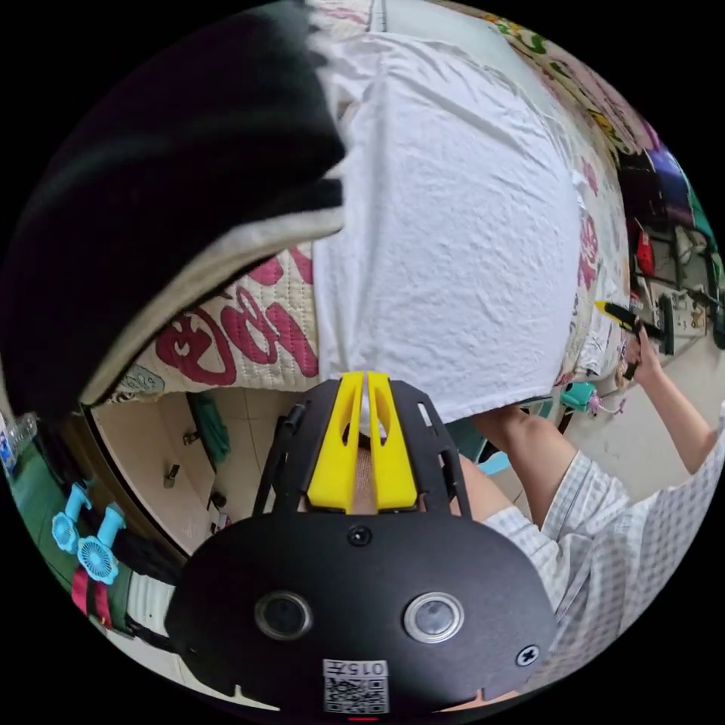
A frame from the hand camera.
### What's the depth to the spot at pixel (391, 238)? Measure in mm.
The z-distance from the camera to the spot at pixel (391, 238) is 193 mm.

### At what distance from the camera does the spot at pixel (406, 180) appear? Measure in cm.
The spot at pixel (406, 180) lies at roughly 16.8 cm from the camera.

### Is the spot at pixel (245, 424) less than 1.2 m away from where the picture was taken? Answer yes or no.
Yes.

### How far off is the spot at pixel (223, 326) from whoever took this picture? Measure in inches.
The camera is separated from the spot at pixel (223, 326) by 7.2 in.

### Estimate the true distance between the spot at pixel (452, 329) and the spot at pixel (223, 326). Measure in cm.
The distance separating the spot at pixel (452, 329) and the spot at pixel (223, 326) is roughly 26.3 cm.

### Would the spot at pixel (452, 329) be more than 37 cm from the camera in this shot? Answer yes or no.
No.

